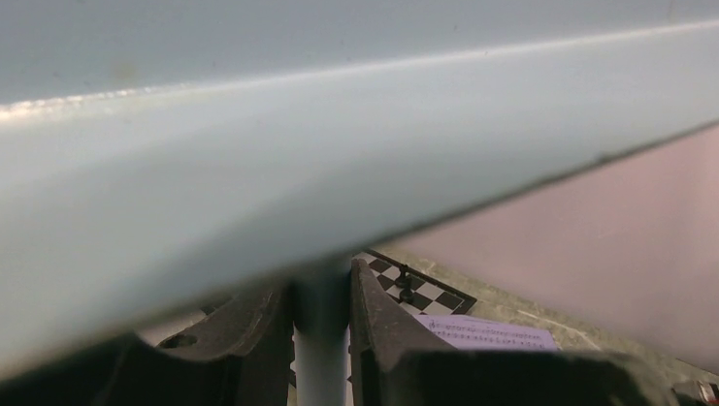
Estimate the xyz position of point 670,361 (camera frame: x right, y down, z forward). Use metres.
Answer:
(0.454, 0.232, 0.616)

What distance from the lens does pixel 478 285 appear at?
0.755 metres

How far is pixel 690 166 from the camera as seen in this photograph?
56.0cm

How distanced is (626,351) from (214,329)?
2.368ft

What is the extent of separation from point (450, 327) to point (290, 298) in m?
0.538

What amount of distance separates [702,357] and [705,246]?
0.180 metres

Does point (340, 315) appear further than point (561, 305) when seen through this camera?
No

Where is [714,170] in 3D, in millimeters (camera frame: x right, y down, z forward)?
(450, -42, 547)

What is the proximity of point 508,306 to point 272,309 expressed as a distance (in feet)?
2.245

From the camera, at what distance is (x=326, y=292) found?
4.66 inches

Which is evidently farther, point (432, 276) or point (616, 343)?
point (432, 276)

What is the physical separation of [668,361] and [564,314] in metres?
0.146

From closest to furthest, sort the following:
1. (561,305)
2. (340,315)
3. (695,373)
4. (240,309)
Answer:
(240,309) → (340,315) → (695,373) → (561,305)

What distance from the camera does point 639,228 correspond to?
61.9 cm

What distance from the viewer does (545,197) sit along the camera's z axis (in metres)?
0.682

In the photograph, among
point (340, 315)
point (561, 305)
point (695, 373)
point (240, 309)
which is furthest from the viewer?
point (561, 305)

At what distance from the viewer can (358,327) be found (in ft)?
0.292

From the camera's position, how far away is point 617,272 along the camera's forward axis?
0.657 m

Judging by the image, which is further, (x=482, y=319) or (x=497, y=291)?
(x=497, y=291)

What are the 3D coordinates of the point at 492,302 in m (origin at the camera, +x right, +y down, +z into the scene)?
(0.225, 0.170, 0.715)

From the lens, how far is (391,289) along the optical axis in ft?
2.286

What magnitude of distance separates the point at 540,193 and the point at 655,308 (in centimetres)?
24.0

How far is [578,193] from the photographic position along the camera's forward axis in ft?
2.140
